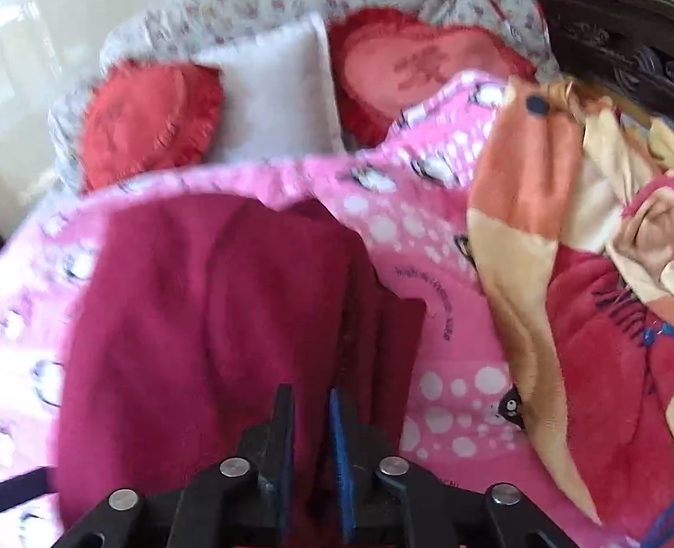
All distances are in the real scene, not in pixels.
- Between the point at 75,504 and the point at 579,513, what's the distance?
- 10.5 inches
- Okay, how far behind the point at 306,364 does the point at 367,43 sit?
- 19.6 inches
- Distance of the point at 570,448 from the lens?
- 6.0 inches
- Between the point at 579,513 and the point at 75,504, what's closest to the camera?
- The point at 75,504
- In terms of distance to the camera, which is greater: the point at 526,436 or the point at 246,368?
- The point at 526,436
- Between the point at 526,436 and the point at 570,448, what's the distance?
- 1.2 inches
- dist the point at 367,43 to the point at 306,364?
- 28.5 inches
